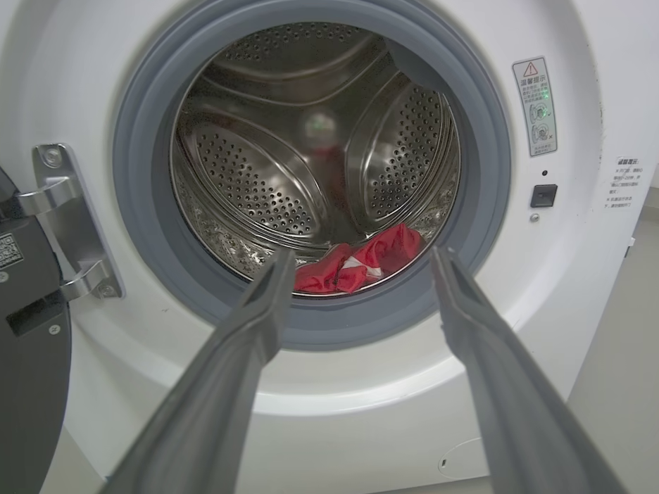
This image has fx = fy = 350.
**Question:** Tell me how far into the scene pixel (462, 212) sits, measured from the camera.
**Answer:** approx. 343 millimeters

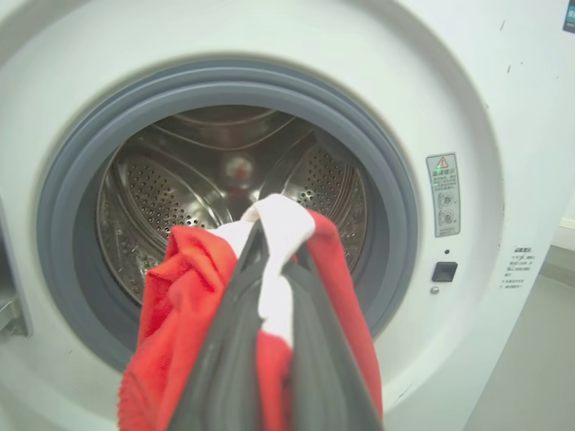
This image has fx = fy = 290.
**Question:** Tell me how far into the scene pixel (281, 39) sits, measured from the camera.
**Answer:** approx. 204 millimeters

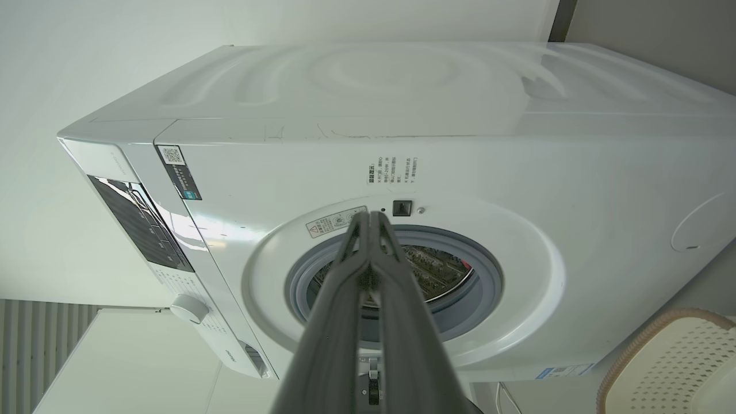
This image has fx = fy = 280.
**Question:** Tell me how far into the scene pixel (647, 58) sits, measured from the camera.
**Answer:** approx. 499 millimeters

